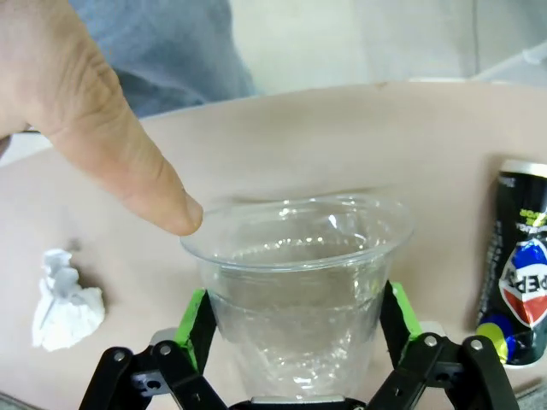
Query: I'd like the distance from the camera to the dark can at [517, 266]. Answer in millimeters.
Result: 120
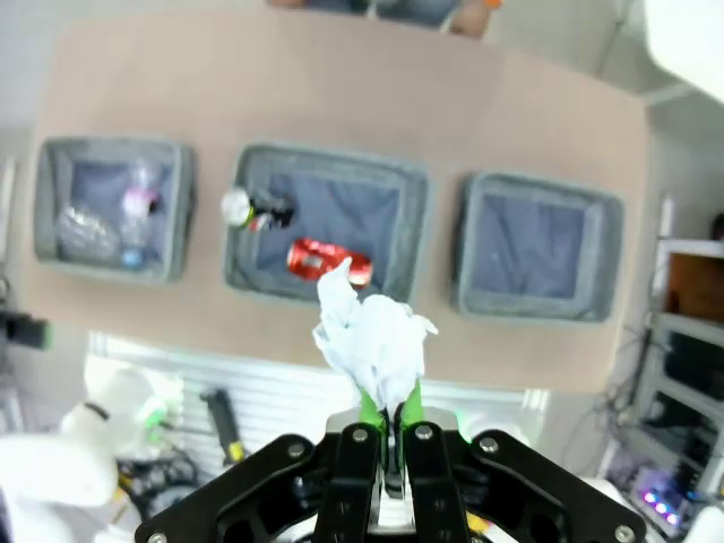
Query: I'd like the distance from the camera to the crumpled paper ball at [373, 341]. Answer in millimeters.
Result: 127
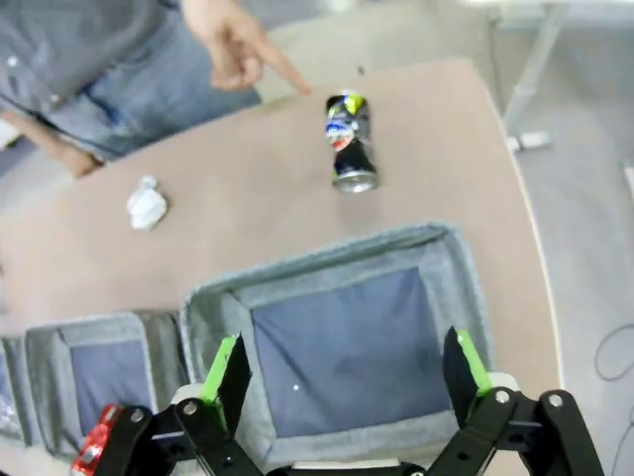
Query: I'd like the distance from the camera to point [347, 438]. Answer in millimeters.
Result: 367
